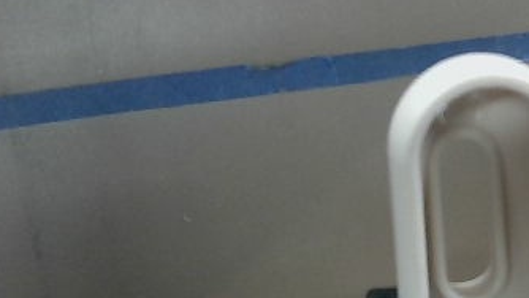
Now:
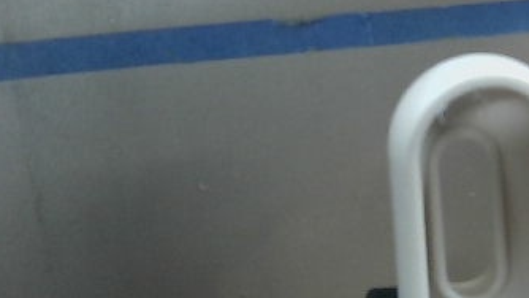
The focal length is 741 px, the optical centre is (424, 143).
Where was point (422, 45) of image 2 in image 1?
[383, 83]
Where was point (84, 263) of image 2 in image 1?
[80, 293]
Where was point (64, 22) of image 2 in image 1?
[55, 75]
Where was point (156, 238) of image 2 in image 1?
[145, 268]
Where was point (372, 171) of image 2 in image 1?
[342, 199]
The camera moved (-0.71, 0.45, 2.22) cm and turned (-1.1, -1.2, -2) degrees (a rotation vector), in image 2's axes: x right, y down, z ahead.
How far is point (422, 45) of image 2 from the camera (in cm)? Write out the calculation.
Same point in image 1: (383, 83)
Lens distortion: small
Without the rotation = (383, 83) rotated by (1.1, 1.2, 2) degrees = (401, 68)
Parallax in y = 68 − 45 = 23 px
Pixels from centre = 68 − 143 = -75 px
Depth = (focal length × move down − pixels from centre × move ahead) / parallax = (741 × 0.45 − (-75) × 2.22) / 23 = (333.45 − (-166.5)) / 23 = 499.95 / 23 = 21.7 cm
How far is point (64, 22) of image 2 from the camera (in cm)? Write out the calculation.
Same point in image 1: (55, 75)
Lens distortion: small
Without the rotation = (55, 75) rotated by (1.1, 1.2, 2) degrees = (76, 49)
Parallax in y = 49 − 22 = 27 px
Pixels from centre = 49 − 143 = -94 px
Depth = (focal length × move down − pixels from centre × move ahead) / parallax = (741 × 0.45 − (-94) × 2.22) / 27 = (333.45 − (-208.68)) / 27 = 542.13 / 27 = 20.1 cm
